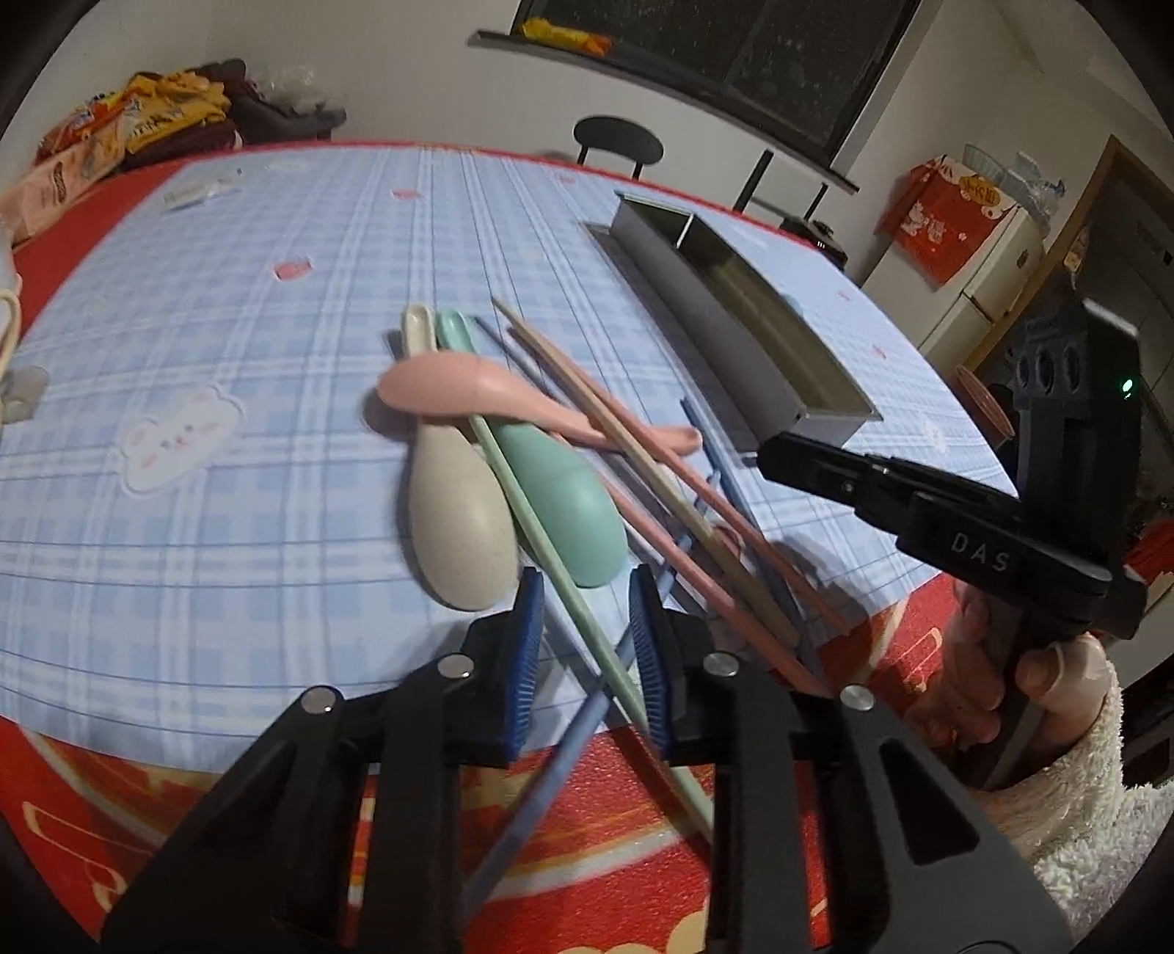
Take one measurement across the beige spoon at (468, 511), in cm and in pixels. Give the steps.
True size ≈ 3.5 cm
Opposite edges: (409, 522), (508, 505)
Size in the image = sqrt((508 - 409)^2 + (522 - 505)^2) = 100 px
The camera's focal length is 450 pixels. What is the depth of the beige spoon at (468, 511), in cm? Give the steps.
Depth = focal length * true size / size in the image = 450 * 3.5 / 100 = 15.8 cm
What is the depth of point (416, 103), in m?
0.841
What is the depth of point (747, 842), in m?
0.038
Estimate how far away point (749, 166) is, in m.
1.281
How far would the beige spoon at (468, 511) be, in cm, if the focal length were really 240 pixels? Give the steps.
Depth = focal length * true size / size in the image = 240 * 3.5 / 100 = 8.4 cm
